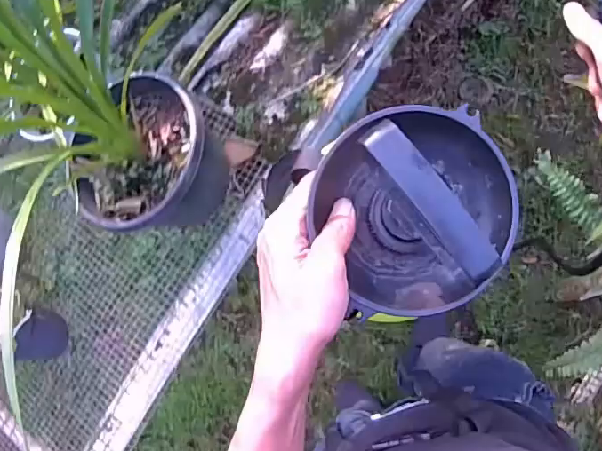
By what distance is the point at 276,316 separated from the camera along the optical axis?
357 millimetres

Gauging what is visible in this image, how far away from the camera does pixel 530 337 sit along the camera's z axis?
1406 mm

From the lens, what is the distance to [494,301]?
1.41 meters

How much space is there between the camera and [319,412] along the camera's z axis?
57.12 inches

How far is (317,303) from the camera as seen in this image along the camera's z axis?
13.47 inches

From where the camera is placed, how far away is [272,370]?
0.36m

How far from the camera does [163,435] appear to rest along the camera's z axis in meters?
1.42

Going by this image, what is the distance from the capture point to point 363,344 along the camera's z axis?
141.9 cm

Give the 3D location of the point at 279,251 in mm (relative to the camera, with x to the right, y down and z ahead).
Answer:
(-14, 17, 357)

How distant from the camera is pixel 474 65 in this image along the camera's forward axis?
143.5 centimetres

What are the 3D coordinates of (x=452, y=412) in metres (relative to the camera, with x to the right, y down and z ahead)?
(0.142, 0.184, 0.496)
